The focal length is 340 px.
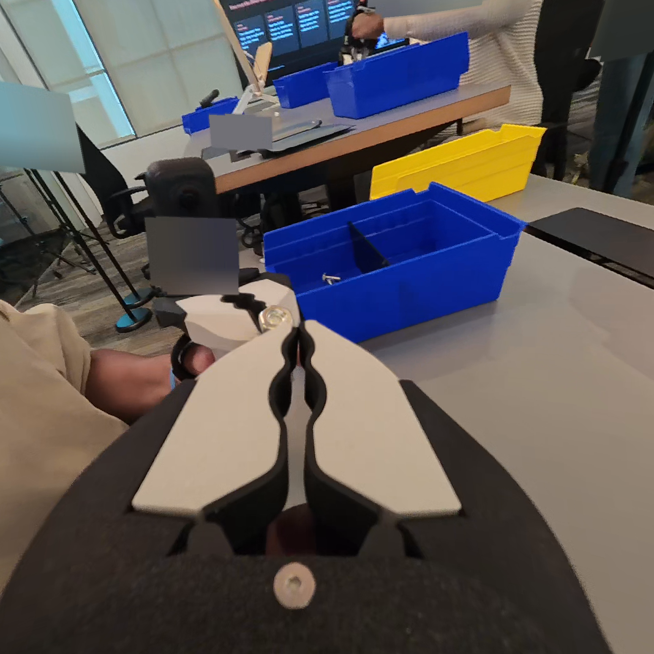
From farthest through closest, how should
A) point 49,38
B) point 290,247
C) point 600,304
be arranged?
point 49,38, point 290,247, point 600,304

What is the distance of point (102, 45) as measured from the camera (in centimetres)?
378.9

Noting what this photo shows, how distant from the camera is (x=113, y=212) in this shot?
2143mm

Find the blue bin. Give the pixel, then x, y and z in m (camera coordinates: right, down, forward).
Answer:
(398, 309), at (0.084, -0.018, 0.430)

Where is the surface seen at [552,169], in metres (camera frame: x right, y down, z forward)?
(0.882, -0.612, 1.495)

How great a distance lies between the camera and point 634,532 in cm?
24.4

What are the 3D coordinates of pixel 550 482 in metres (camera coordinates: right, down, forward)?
(0.175, 0.126, 0.279)

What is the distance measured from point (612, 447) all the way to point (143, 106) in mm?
5365

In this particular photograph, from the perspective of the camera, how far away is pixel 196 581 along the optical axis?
0.148ft

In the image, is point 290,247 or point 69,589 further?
point 290,247

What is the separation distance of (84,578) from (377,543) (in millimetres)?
47

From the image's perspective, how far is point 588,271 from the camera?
490mm

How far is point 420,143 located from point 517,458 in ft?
2.435

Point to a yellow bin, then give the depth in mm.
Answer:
[459,164], 643 mm

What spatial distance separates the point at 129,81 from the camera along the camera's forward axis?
401.2cm

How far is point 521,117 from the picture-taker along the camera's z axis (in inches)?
47.85

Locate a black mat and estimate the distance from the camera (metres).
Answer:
(617, 248), 0.518 metres

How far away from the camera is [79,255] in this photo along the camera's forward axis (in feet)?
11.187

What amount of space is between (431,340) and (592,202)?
447 mm

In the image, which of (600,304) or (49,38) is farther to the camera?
(49,38)
